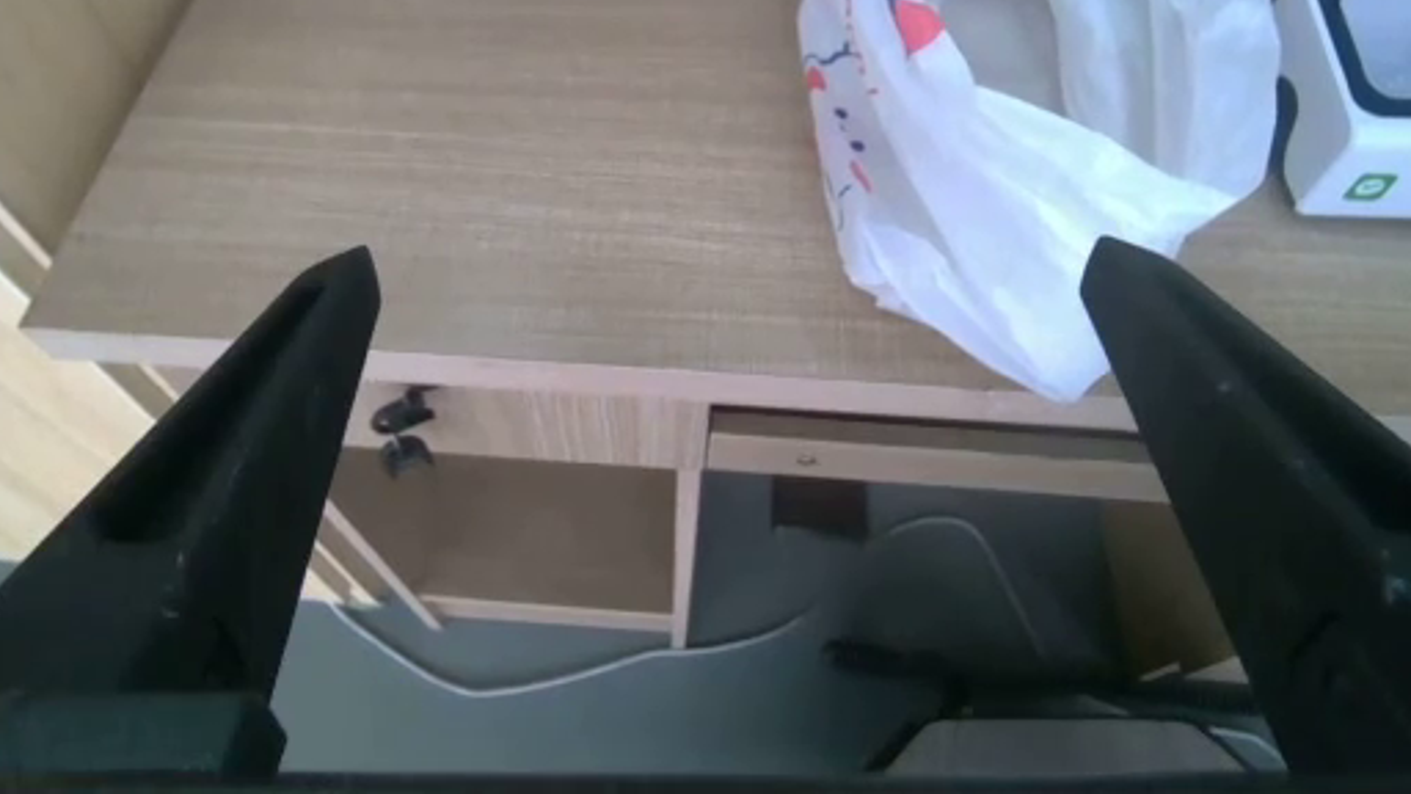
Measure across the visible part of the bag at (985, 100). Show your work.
True span ~ 19.0 cm
Opposite edges: (811, 100), (1274, 100)
Apparent span = 1274 - 811 = 463 px
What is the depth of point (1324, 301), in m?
0.409
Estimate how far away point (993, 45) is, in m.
0.495
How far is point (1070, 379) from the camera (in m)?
0.349
